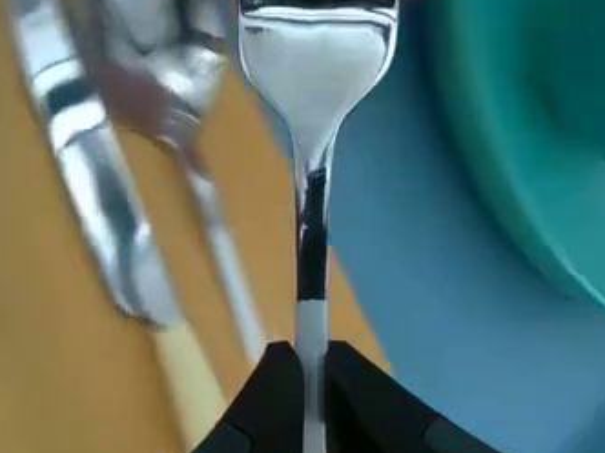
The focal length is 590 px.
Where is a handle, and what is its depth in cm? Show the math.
Position in the image: (194, 386)
Endpoints: (169, 390), (215, 376)
Size in pixels = √((215 - 169)² + (390 - 376)²) = 48 px
Actual size ≈ 1.4 cm
Distance from the camera = focal length × actual size / size in pixels = 590 × 1.4 / 48 = 17.2 cm
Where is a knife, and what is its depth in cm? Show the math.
Position in the image: (68, 104)
Endpoints: (74, 204), (131, 180)
Size in pixels = √((131 - 74)² + (204 - 180)²) = 62 px
Actual size ≈ 1.7 cm
Distance from the camera = focal length × actual size / size in pixels = 590 × 1.7 / 62 = 16.2 cm
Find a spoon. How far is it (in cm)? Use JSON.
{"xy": [153, 24], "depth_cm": 16.1}
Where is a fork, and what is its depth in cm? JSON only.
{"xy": [314, 4], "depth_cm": 9.4}
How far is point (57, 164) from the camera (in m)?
0.157
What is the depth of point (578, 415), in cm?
26.0
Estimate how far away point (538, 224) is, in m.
0.206
